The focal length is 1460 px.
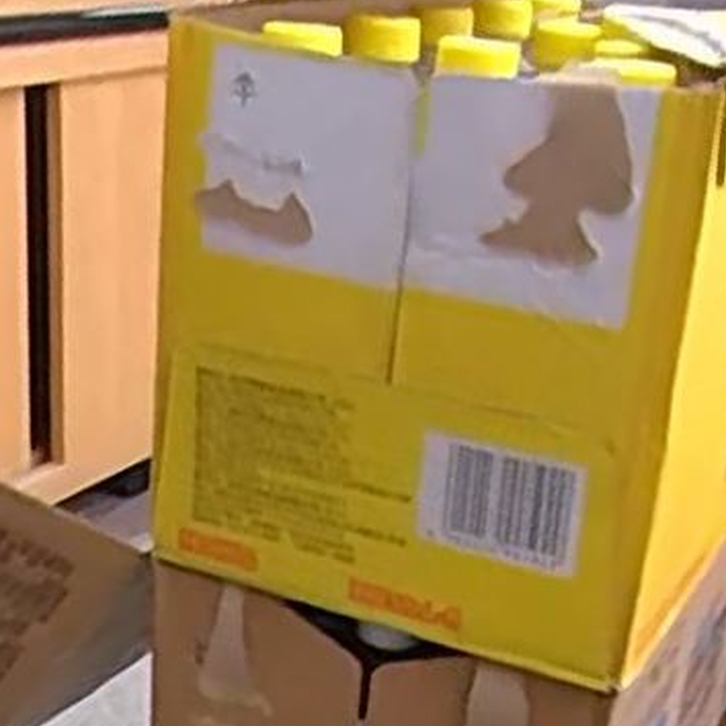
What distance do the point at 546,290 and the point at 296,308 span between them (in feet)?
0.32

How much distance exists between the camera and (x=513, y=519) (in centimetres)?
52.5

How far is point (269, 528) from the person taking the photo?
573 mm

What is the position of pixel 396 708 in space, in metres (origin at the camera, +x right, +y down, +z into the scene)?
(0.014, 0.138, 0.578)

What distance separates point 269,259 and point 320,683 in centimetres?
17.7

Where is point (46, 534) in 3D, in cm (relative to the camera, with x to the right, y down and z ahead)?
(-13.1, 7.1, 60.1)

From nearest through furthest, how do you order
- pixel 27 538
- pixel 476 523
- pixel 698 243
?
pixel 698 243
pixel 476 523
pixel 27 538

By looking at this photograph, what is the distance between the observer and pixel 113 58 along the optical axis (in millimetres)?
1178

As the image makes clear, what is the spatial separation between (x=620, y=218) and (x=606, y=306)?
0.097ft

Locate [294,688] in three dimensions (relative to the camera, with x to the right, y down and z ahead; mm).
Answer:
(-28, 134, 597)

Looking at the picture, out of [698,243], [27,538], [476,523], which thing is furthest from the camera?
[27,538]

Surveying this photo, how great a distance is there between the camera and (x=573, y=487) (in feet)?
1.69

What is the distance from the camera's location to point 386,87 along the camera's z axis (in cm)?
51.3

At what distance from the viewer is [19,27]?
46.03 inches

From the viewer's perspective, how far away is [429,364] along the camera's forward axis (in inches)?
20.60

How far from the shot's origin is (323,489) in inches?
21.93

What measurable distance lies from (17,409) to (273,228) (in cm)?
84.3

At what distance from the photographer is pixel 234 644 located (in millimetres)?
601

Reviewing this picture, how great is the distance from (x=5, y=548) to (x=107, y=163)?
2.476ft

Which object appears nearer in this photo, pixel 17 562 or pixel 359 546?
pixel 359 546

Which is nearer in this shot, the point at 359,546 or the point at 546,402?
the point at 546,402

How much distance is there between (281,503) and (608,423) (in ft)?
0.45

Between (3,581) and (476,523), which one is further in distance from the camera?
(3,581)
